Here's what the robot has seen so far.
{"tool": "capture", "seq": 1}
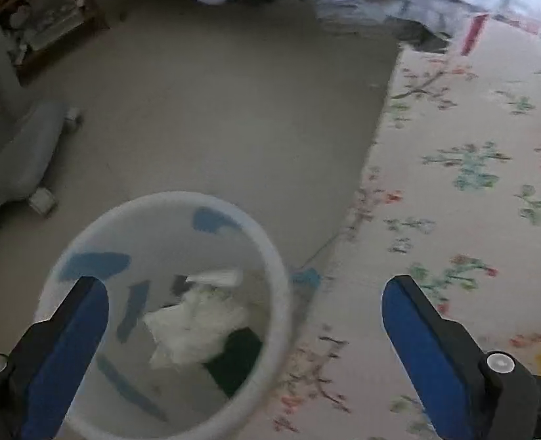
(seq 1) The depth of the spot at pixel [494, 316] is 178 millimetres.
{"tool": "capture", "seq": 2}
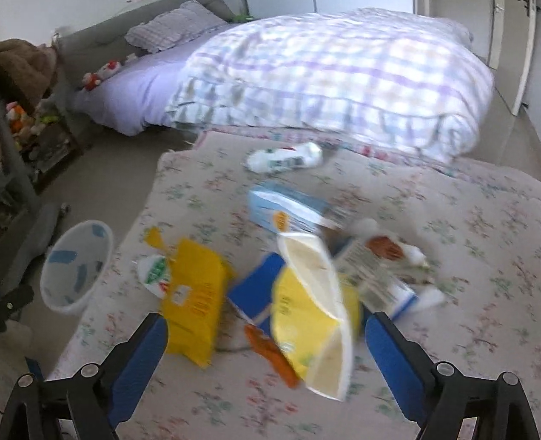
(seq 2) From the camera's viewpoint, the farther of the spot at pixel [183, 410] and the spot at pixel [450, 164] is the spot at pixel [450, 164].
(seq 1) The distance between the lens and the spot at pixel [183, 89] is 929 millimetres.
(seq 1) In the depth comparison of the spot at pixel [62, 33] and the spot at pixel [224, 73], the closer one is the spot at pixel [224, 73].
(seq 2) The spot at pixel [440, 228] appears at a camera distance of 288 millimetres.
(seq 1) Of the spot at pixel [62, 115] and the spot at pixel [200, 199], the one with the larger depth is the spot at pixel [62, 115].
